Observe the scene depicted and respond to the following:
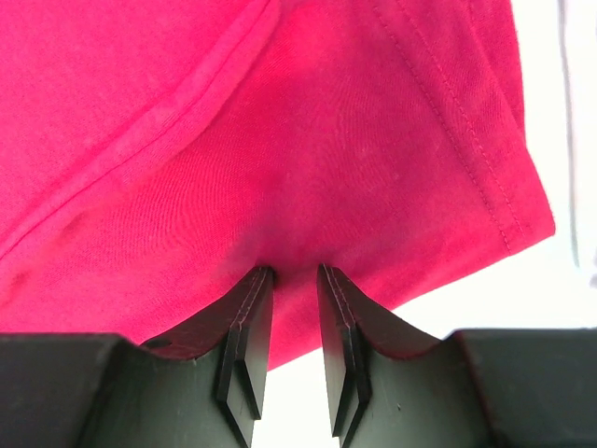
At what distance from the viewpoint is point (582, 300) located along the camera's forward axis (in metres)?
0.178

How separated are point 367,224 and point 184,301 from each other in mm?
79

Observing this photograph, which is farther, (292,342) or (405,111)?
(292,342)

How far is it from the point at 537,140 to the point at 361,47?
75mm

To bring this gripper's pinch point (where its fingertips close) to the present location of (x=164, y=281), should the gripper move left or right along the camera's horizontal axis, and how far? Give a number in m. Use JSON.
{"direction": "left", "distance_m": 0.048}

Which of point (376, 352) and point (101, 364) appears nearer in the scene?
point (101, 364)

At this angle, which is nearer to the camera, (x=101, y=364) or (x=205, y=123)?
(x=101, y=364)

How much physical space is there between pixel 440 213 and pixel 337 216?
0.137 feet

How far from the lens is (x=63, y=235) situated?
0.132 meters

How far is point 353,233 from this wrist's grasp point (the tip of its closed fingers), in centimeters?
2.9

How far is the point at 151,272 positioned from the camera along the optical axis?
14.0 cm

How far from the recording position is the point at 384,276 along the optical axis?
15.6 centimetres

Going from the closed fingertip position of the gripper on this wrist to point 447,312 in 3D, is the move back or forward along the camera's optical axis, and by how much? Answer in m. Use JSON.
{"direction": "forward", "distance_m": 0.023}

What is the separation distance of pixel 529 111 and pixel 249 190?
0.340 feet

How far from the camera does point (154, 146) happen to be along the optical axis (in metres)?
0.122

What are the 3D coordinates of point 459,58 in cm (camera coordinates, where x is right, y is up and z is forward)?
(5.4, 5.5, 12.1)

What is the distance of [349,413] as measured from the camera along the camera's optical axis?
0.075 m

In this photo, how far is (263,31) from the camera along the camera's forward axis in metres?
0.112

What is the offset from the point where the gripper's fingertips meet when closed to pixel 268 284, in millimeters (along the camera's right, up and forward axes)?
(-7, -3, -20)

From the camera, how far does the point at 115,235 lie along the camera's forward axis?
13.2cm

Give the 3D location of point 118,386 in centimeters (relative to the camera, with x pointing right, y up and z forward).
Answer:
(-1.6, -1.5, 3.2)

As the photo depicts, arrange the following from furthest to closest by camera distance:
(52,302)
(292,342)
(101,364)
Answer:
(292,342) > (52,302) > (101,364)

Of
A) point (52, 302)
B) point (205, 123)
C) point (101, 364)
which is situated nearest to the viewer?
point (101, 364)

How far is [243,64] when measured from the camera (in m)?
0.116

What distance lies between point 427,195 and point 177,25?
104mm

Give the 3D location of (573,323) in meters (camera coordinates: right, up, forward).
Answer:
(0.142, -0.052, 0.186)

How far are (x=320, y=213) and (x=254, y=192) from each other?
2.6cm
